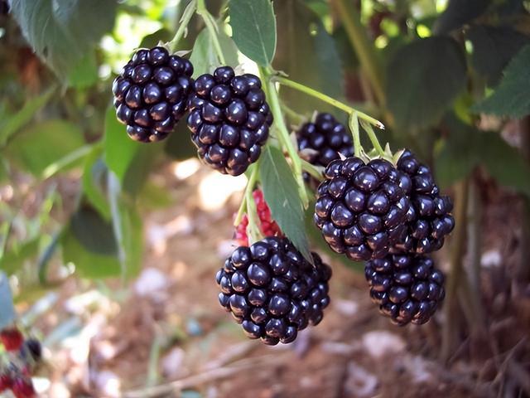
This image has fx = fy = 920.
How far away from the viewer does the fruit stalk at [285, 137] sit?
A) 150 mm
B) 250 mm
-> B
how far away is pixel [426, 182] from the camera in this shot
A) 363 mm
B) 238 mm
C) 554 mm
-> B
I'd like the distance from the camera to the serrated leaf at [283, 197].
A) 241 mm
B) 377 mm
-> A
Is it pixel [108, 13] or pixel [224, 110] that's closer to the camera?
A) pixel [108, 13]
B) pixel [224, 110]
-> B
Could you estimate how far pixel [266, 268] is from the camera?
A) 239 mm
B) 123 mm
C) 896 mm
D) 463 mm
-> A
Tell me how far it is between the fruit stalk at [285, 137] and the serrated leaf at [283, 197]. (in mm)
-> 18 mm
